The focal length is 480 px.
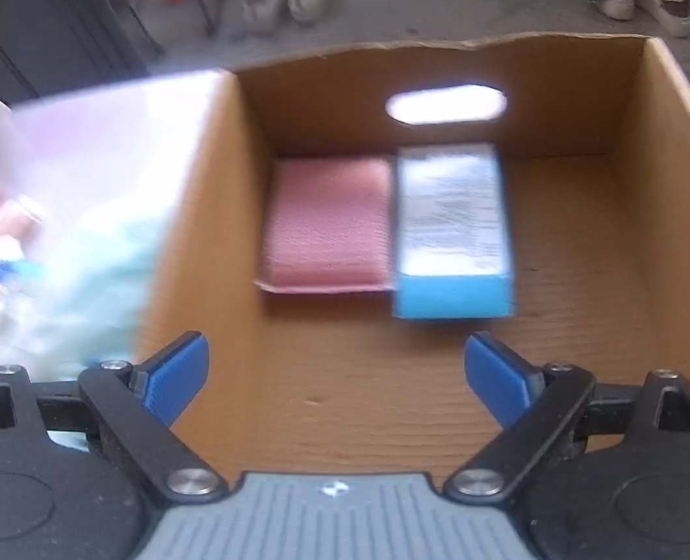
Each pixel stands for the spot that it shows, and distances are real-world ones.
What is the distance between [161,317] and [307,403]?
0.368 ft

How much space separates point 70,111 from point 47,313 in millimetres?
388

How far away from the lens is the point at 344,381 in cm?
28.3

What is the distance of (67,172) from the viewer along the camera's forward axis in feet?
1.475

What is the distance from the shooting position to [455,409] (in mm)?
262

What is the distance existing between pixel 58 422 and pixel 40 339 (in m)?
0.181

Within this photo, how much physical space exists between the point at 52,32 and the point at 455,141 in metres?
0.752

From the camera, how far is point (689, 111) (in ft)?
0.673

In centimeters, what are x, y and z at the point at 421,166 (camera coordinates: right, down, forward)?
(5.4, -7.9, 33.0)

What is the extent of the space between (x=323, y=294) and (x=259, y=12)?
108.7 centimetres

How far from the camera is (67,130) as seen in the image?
1.577 ft

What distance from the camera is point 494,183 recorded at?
0.311 metres

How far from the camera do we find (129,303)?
24.3 centimetres

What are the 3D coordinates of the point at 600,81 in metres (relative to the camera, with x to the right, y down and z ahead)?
(0.164, -0.122, 0.260)

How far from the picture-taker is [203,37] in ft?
3.980

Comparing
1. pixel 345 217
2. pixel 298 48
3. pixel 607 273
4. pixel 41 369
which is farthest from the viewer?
pixel 298 48

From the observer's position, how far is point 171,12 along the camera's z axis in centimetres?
125.5

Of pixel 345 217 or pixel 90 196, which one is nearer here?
pixel 345 217

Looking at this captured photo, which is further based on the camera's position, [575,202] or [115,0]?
[115,0]

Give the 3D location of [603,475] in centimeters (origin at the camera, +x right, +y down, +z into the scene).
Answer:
(3.6, 2.8, 5.7)

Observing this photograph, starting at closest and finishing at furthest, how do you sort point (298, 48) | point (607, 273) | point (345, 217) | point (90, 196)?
1. point (607, 273)
2. point (345, 217)
3. point (90, 196)
4. point (298, 48)

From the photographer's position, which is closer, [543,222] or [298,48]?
[543,222]

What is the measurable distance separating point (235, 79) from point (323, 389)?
0.196m
